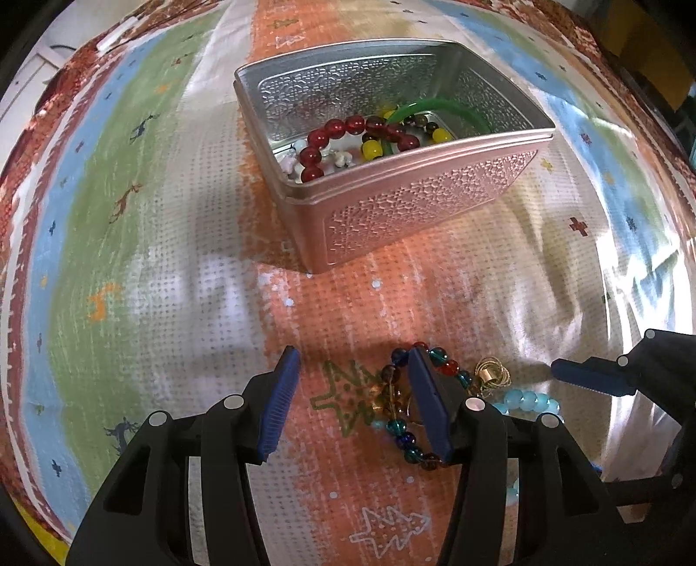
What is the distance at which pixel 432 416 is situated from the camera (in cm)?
7.9

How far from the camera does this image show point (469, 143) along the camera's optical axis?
79 mm

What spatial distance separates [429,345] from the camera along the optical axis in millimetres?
127

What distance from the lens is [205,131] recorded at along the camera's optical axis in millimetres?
154

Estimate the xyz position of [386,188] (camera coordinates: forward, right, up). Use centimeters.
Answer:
(8.4, 1.1, 3.3)

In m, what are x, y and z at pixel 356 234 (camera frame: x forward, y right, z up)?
(0.108, 0.002, 0.022)

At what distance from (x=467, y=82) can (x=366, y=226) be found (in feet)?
0.43

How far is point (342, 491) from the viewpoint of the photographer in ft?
0.34

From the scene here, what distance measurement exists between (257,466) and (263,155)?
137mm

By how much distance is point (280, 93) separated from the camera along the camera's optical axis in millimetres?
114

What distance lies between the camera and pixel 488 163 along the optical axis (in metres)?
0.10

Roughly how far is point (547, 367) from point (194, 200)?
0.24m

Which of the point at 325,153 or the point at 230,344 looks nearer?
the point at 230,344

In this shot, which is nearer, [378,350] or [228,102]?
[378,350]

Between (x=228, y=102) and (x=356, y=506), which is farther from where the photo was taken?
(x=228, y=102)

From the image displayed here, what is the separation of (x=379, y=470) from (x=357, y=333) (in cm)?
7.2

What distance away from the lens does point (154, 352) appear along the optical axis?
0.11 meters

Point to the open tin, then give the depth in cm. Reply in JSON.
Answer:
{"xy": [429, 209], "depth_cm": 11.8}
